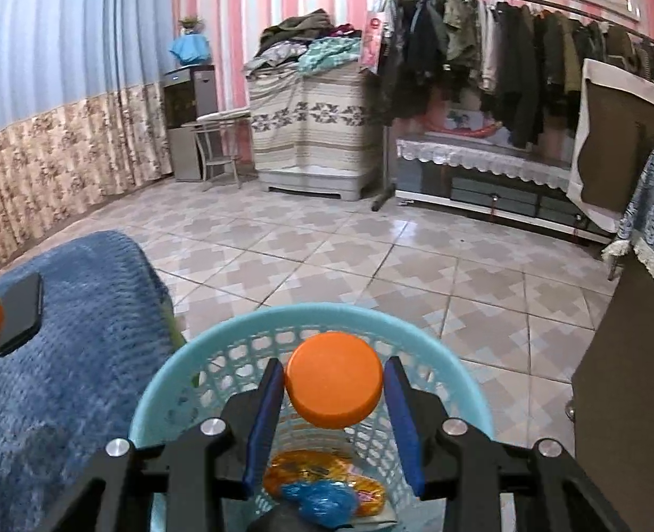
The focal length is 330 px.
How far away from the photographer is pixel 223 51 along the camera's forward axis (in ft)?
7.495

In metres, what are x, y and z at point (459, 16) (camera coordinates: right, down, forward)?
(0.602, -1.163, 1.098)

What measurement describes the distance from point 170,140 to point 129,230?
1.211 metres

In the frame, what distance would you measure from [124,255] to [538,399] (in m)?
1.014

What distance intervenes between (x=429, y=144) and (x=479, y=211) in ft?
1.568

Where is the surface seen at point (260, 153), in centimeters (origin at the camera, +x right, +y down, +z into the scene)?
(-44.5, -75.7, 207.8)

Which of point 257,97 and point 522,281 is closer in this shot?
point 522,281

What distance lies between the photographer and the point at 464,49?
4.093 ft

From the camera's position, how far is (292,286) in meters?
1.229

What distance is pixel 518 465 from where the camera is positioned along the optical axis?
2.29 inches

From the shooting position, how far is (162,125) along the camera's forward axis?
2565 millimetres

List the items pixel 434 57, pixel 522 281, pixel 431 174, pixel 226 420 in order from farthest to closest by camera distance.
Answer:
1. pixel 431 174
2. pixel 434 57
3. pixel 522 281
4. pixel 226 420

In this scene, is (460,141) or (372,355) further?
(460,141)

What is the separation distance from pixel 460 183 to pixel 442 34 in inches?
33.36

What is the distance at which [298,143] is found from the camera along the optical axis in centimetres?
191.1

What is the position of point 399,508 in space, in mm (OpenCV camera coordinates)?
(81, 271, 286)

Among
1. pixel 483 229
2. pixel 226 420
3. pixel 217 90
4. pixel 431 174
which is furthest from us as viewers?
pixel 217 90

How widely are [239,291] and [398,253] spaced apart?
0.698 metres

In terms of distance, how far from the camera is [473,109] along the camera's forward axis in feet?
5.753

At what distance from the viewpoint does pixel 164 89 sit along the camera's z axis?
7.774 feet

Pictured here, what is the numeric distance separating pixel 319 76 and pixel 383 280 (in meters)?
1.234

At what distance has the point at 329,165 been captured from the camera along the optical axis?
1923 mm
